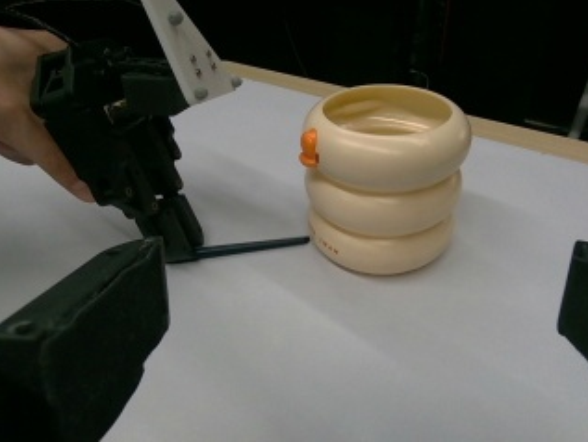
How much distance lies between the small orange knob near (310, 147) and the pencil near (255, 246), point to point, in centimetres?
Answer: 10 centimetres
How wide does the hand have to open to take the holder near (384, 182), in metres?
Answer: 0.10 metres
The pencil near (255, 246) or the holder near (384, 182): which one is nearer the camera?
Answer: the holder
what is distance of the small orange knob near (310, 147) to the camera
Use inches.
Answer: 9 inches
